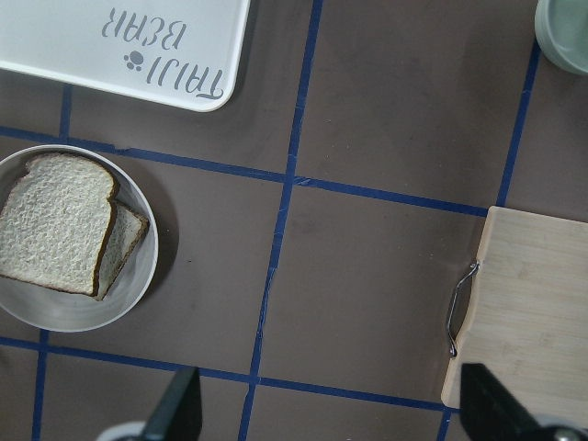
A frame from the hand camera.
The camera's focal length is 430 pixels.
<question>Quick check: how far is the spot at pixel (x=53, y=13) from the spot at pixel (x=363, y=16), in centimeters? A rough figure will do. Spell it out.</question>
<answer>Thirty-two centimetres</answer>
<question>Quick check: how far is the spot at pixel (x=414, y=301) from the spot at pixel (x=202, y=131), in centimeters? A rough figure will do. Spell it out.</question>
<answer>Thirty-one centimetres</answer>
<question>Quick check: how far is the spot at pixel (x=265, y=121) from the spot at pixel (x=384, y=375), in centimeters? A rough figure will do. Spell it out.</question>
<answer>Thirty-two centimetres</answer>
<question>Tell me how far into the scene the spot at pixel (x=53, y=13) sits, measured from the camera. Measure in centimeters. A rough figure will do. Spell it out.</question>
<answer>Forty-four centimetres</answer>
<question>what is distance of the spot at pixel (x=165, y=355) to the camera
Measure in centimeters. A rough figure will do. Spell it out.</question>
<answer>Fifty centimetres</answer>
